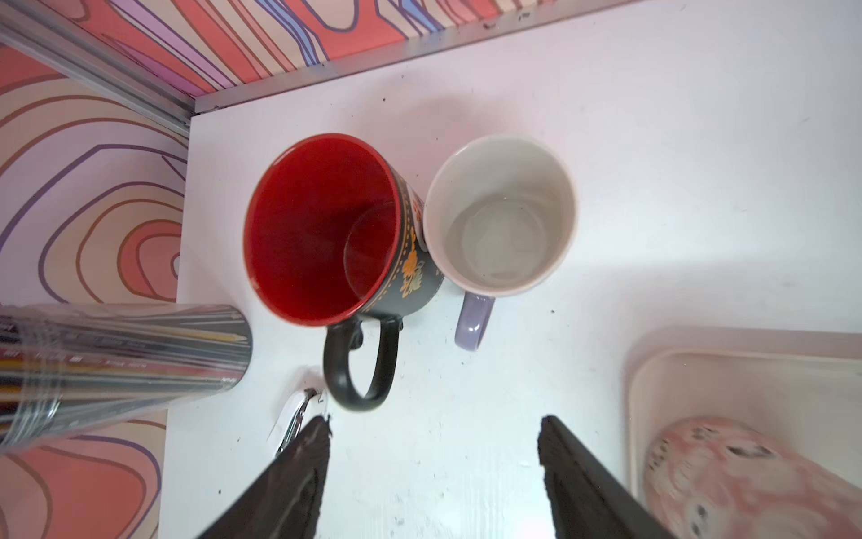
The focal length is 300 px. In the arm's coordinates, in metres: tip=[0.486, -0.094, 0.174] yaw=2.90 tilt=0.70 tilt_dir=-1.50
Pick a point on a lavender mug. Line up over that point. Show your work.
Lavender mug: pixel (499, 214)
Spot straight below the gripper: (479, 372)
Gap right in the image ≈ 0.021 m
Gap up in the image ≈ 0.120 m
Image right, in the arm's axes = (cos(yaw), sin(yaw)) = (cos(2.90), sin(2.90)) = (-0.971, 0.239)
Image up, in the arm's axes = (-sin(yaw), cos(yaw)) = (-0.239, -0.971)
Move = gap right * image right + gap up * image up = 0.021 * (-0.971, 0.239) + 0.120 * (-0.239, -0.971) = (-0.049, -0.112) m
Target = tip + move = (0.486, -0.094) + (-0.049, -0.112) = (0.437, -0.206) m
Length of the move = sqrt((-0.049)^2 + (-0.112)^2) = 0.122 m
Lined up before moving (within 0.02 m)? 0.122 >= 0.02, so no
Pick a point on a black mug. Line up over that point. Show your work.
Black mug: pixel (327, 228)
Spot straight below the gripper: (479, 372)
Gap right in the image ≈ -0.115 m
Gap up in the image ≈ 0.107 m
Image right, in the arm's axes = (cos(yaw), sin(yaw)) = (cos(2.90), sin(2.90)) = (-0.971, 0.239)
Image up, in the arm's axes = (-sin(yaw), cos(yaw)) = (-0.239, -0.971)
Move = gap right * image right + gap up * image up = -0.115 * (-0.971, 0.239) + 0.107 * (-0.239, -0.971) = (0.086, -0.131) m
Target = tip + move = (0.486, -0.094) + (0.086, -0.131) = (0.572, -0.225) m
Length of the move = sqrt(0.086^2 + (-0.131)^2) = 0.157 m
Lined up before moving (within 0.02 m)? 0.157 >= 0.02, so no
